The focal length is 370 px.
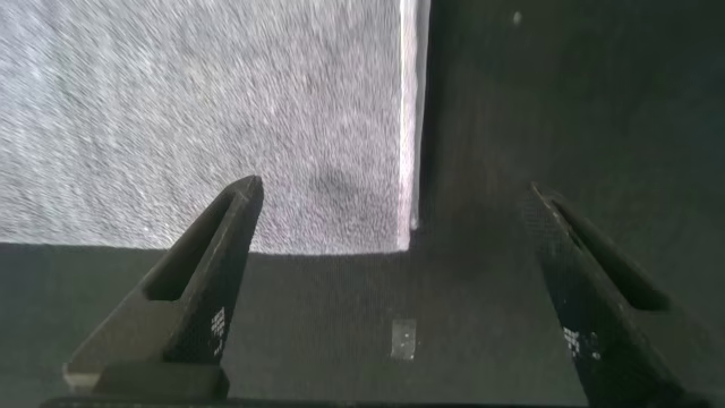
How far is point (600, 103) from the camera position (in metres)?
0.159

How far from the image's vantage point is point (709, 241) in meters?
0.182

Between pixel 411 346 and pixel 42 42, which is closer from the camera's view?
pixel 42 42

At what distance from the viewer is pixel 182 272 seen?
8.9cm

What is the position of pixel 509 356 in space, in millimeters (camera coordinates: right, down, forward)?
(90, 89, 219)

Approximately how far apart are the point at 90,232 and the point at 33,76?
0.078 m

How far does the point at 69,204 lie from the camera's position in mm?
187

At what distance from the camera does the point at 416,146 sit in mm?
168

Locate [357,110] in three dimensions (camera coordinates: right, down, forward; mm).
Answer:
(-1, -43, 161)

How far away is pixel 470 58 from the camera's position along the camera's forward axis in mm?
155

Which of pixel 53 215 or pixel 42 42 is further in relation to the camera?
pixel 53 215

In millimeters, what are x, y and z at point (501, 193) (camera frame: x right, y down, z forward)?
(68, -7, 178)

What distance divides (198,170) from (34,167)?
8.3 cm

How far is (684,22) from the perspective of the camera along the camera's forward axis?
0.478 feet

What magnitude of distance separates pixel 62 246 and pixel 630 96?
292 millimetres

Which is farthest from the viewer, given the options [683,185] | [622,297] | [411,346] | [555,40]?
[411,346]

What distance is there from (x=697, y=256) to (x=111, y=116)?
293 millimetres

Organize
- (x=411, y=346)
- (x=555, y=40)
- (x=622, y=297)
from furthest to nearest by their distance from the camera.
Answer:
(x=411, y=346)
(x=555, y=40)
(x=622, y=297)

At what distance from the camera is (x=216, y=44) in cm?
15.2

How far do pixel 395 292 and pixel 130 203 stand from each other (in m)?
0.146

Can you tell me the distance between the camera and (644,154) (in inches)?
6.55

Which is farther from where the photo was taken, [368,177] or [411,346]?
[411,346]

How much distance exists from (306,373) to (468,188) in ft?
0.505
